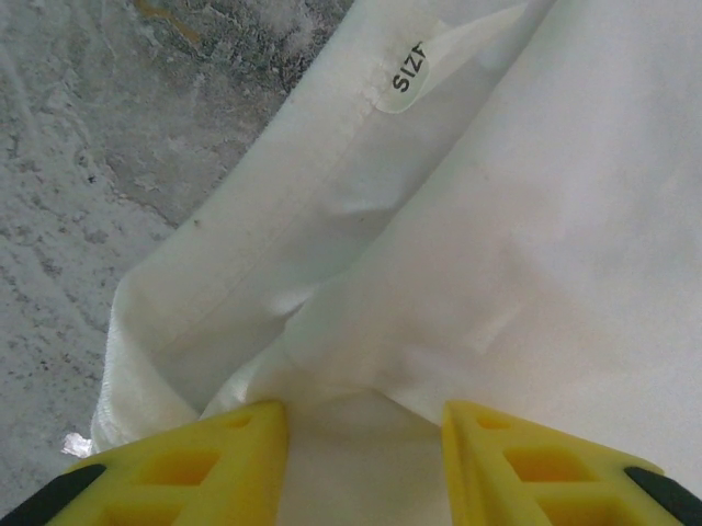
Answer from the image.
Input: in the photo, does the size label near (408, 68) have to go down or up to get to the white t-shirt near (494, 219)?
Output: Down
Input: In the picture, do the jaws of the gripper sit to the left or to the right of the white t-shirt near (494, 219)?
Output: Left
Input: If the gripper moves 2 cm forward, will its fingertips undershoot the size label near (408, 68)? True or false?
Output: True
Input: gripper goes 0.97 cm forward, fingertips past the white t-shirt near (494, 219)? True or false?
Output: False
